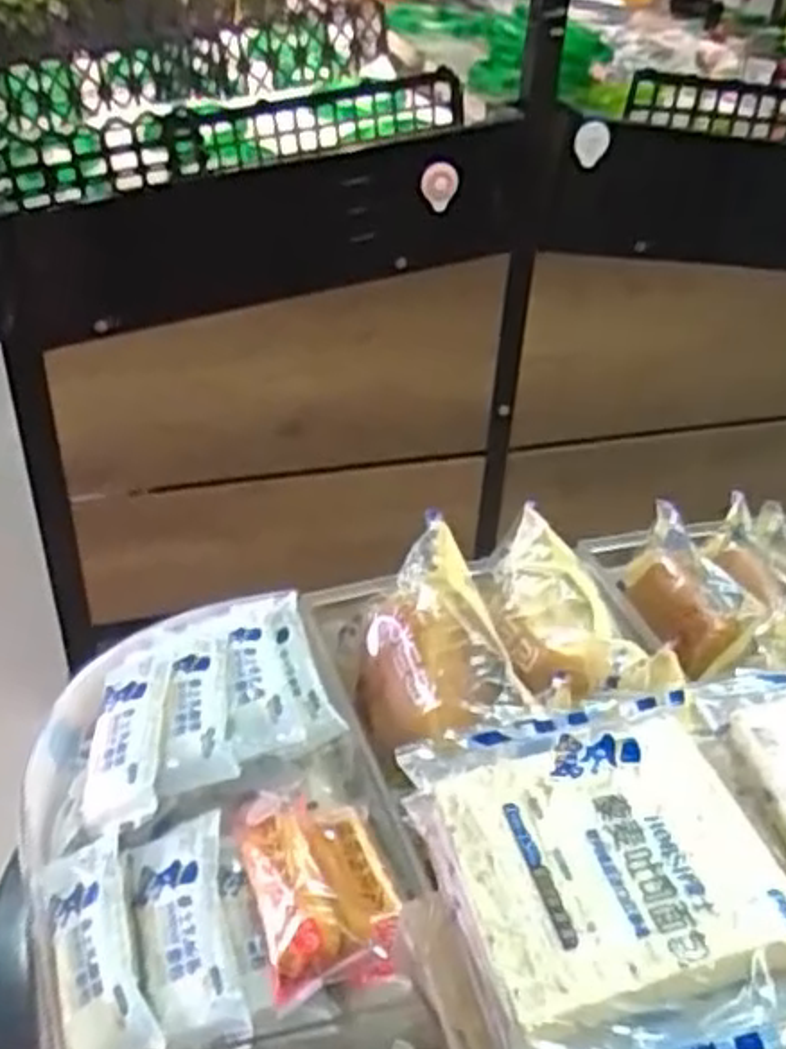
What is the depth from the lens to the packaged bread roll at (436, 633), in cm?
65.0
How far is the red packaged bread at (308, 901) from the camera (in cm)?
50.6
